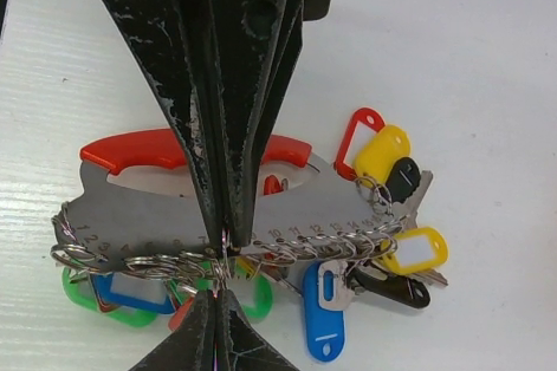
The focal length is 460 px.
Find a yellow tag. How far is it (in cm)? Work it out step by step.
Pixel: (376, 161)
Opposite edges: (369, 143), (393, 164)
Apparent span = sqrt((393 - 369)^2 + (164 - 143)^2) = 32 px
Physical span ≈ 1.7 cm
Depth = focal length * physical span / apparent span = 460 * 1.7 / 32 = 24.4 cm
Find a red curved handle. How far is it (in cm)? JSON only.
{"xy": [118, 153], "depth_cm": 20.9}
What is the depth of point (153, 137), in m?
0.217
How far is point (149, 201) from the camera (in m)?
0.178
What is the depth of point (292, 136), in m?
0.246
